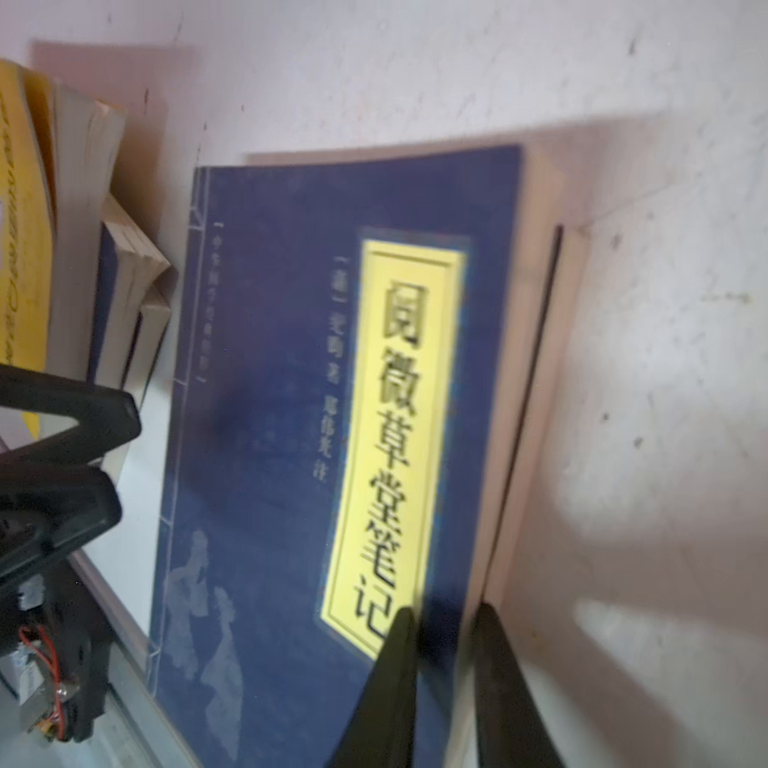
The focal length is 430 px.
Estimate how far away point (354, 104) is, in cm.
12.5
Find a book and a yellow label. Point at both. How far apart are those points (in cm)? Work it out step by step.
Book: at (369, 273), depth ≈ 10.3 cm
Yellow label: at (408, 276), depth ≈ 9.7 cm
Gap in the image plane ≈ 1.0 cm
Depth gap = 10.3 - 9.7 = 0.6 cm
Distance = √(gap in the image plane² + depth gap²) = √(1.0² + 0.6²) = 1.2 cm
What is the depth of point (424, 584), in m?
0.100
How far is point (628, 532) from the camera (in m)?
0.091
